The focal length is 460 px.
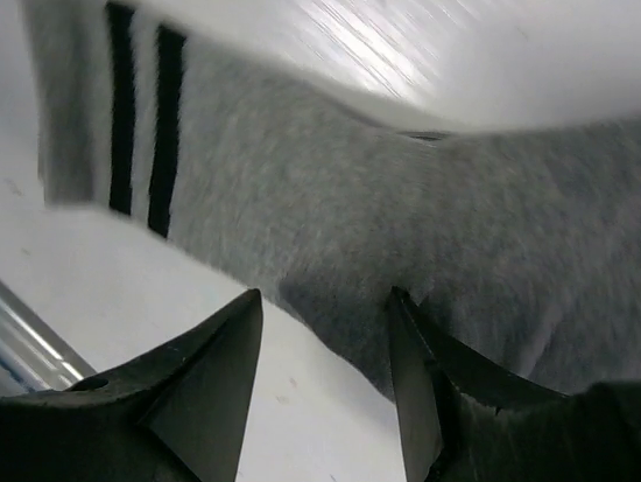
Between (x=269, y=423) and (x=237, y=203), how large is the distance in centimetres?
11.7

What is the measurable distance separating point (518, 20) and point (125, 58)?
0.126 m

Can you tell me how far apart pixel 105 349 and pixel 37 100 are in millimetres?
139

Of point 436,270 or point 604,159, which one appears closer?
point 604,159

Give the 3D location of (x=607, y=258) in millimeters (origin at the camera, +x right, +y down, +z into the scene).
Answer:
(71, 4, 110)

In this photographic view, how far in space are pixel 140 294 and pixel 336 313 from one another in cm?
10.8

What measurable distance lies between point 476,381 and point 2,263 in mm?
285

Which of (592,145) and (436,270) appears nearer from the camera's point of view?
(592,145)

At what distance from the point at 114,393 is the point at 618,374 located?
0.404 feet

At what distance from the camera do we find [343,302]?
0.157 m

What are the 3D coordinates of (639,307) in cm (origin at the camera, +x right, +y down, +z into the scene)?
(8.0, 1.7, 11.1)

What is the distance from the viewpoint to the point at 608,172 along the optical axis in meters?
0.105

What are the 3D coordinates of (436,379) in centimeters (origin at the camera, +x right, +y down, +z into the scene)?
(2.0, 2.4, 7.7)

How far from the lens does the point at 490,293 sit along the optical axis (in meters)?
0.129

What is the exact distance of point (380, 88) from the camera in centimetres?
12.3

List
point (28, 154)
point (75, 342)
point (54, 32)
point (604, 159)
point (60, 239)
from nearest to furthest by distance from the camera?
point (604, 159), point (54, 32), point (28, 154), point (60, 239), point (75, 342)

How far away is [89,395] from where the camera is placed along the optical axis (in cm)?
6.8

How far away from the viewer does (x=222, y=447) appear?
0.103 meters

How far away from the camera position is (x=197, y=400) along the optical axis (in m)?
0.086

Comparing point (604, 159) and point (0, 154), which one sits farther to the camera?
point (0, 154)

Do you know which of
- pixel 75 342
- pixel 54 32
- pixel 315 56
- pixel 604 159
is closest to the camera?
pixel 604 159

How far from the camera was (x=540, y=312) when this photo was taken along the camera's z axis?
0.403 feet

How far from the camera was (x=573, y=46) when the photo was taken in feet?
0.324
